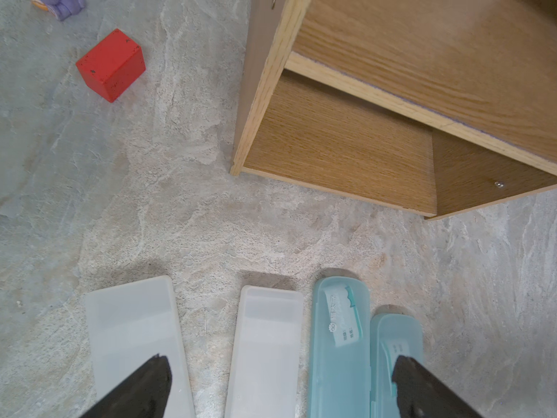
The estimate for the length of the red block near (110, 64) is 6.3 cm.
